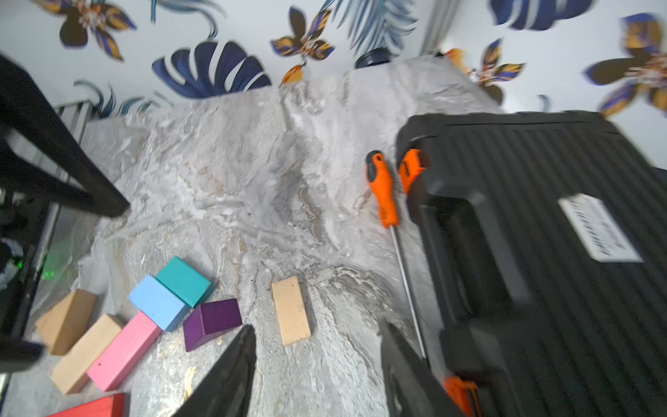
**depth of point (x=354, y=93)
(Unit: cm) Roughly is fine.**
47 cm.

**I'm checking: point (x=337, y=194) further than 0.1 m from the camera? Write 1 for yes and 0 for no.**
1

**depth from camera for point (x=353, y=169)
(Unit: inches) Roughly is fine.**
15 in.

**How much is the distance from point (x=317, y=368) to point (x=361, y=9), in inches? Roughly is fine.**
23 in.

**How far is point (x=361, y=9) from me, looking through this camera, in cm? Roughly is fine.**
48 cm.

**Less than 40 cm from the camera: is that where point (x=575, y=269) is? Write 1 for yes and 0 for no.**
1

